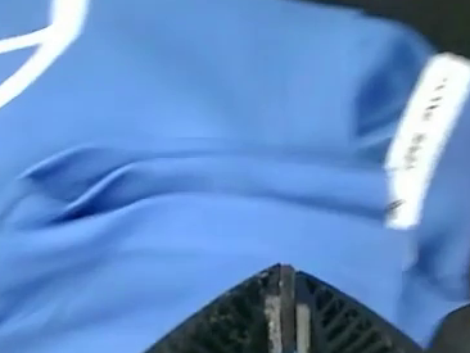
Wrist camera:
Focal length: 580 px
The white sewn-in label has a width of 1.4 centimetres.
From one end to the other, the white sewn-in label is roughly 5.1 centimetres.
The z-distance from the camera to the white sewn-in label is 16.3 centimetres.
